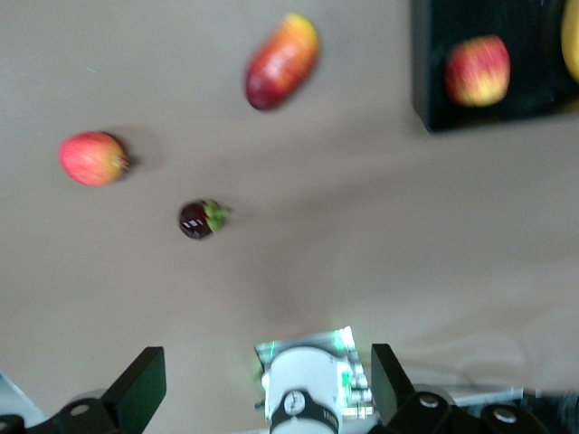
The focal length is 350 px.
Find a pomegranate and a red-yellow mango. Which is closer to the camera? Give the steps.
Pomegranate: at (91, 159), depth: about 47.1 cm
Red-yellow mango: at (281, 62), depth: about 41.3 cm
Depths: 41.3 < 47.1
Answer: red-yellow mango
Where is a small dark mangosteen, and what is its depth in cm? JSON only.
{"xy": [202, 219], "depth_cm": 51.8}
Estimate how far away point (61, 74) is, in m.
0.482
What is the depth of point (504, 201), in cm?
53.6
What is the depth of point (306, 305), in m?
0.648
